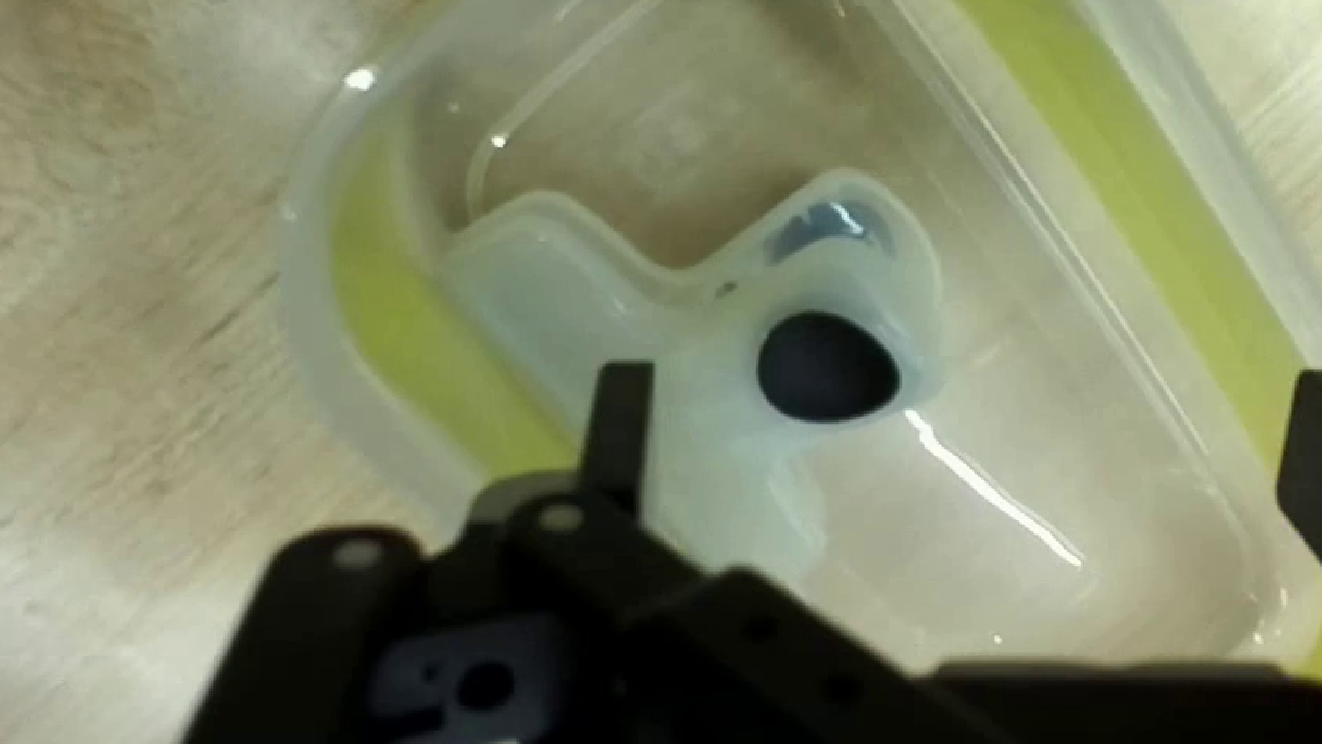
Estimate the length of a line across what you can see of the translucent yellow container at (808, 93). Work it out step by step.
True span ≈ 19.0 cm
Opposite edges: (294, 175), (1283, 228)
Span in pixels = √((1283 − 294)² + (228 − 175)²) = 990 px
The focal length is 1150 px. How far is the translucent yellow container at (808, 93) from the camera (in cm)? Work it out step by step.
Depth = focal length × true span / span in pixels = 1150 × 19.0 / 990 = 22.1 cm
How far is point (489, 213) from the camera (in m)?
0.201
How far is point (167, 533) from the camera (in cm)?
21.0
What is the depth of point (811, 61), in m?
0.206
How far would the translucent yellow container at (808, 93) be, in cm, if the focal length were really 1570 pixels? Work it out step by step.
Depth = focal length × true span / span in pixels = 1570 × 19.0 / 990 = 30.1 cm
